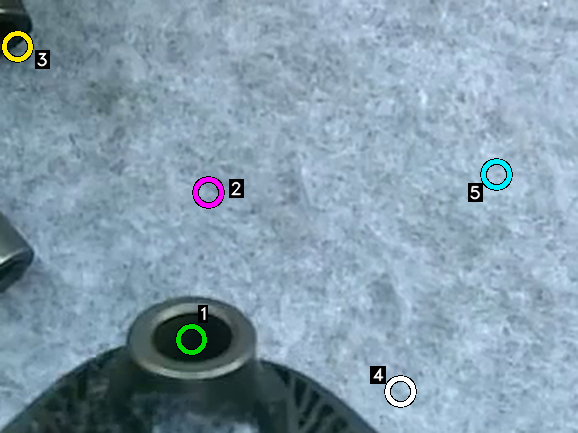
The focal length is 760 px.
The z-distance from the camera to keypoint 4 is 0.15 metres.
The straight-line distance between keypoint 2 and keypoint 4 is 0.06 metres.
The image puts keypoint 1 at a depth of 0.11 metres.
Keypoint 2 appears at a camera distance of 0.16 metres.
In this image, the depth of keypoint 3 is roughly 0.17 metres.
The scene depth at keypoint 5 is 0.16 metres.
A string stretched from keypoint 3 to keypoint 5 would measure 0.11 metres.
